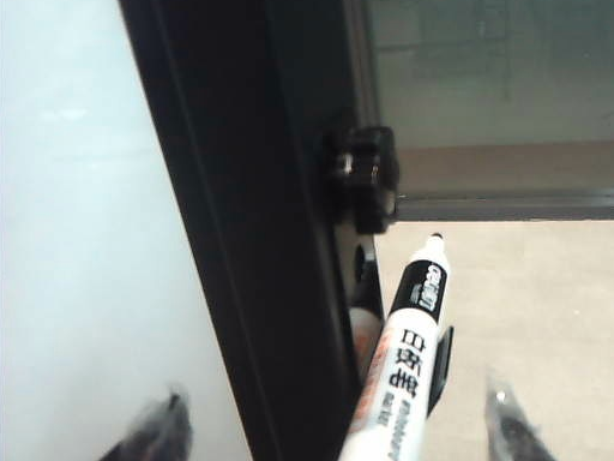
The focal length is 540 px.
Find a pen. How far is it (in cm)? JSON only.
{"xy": [399, 379], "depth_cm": 11.8}
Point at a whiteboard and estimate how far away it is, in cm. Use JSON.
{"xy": [68, 205], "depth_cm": 12.8}
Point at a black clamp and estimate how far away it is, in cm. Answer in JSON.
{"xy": [365, 175], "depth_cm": 10.5}
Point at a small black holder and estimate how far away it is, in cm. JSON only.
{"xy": [439, 367], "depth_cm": 13.0}
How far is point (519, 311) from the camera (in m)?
1.405
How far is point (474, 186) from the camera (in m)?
1.867
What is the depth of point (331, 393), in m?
0.118
